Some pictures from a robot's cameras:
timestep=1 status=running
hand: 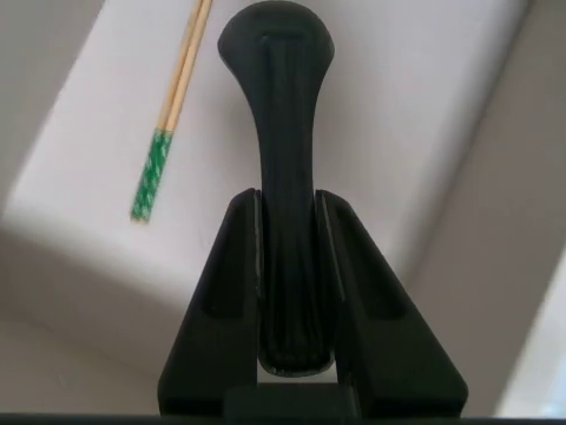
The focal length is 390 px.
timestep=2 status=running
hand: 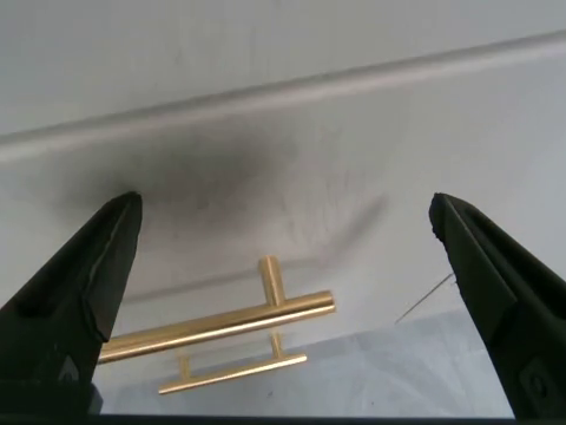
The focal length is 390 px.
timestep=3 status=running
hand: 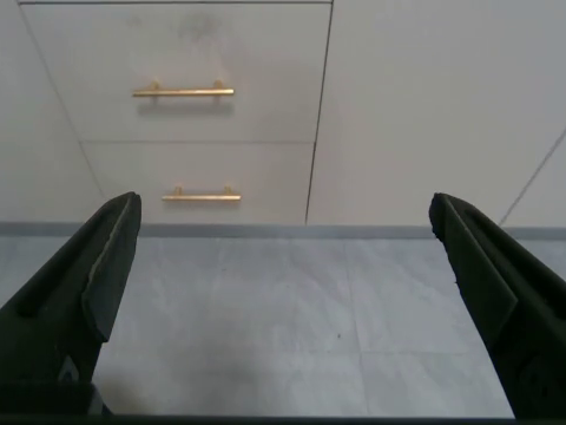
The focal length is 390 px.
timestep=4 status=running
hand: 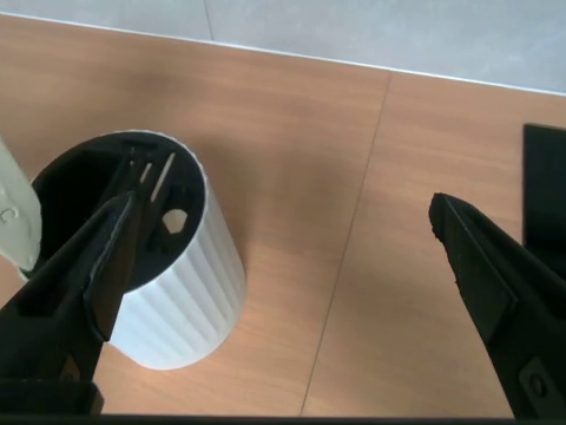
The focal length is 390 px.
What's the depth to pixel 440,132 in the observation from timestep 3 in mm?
730 millimetres
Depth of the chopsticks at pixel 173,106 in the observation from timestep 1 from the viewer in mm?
310 millimetres
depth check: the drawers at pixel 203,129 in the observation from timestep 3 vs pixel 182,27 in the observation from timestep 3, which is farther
the drawers at pixel 203,129 in the observation from timestep 3
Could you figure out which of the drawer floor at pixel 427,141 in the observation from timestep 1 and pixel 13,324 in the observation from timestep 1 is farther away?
the drawer floor at pixel 427,141 in the observation from timestep 1
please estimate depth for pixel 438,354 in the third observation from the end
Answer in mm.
608 millimetres
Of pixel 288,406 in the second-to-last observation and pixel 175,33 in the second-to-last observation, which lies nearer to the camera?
pixel 175,33 in the second-to-last observation
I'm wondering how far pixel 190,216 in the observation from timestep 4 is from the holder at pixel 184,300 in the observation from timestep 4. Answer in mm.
68 millimetres
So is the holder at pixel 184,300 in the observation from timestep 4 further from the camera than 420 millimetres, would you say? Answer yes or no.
no
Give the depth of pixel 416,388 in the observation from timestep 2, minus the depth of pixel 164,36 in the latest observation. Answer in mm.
-132 millimetres
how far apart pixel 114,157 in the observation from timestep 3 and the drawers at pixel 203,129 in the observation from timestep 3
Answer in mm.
197 millimetres
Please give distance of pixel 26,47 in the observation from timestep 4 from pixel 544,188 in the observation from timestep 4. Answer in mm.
920 millimetres
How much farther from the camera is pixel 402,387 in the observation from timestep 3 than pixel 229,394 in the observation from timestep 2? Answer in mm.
135 millimetres
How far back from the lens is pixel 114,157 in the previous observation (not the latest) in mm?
753 millimetres
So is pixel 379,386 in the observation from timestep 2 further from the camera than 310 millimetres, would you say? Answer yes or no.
yes
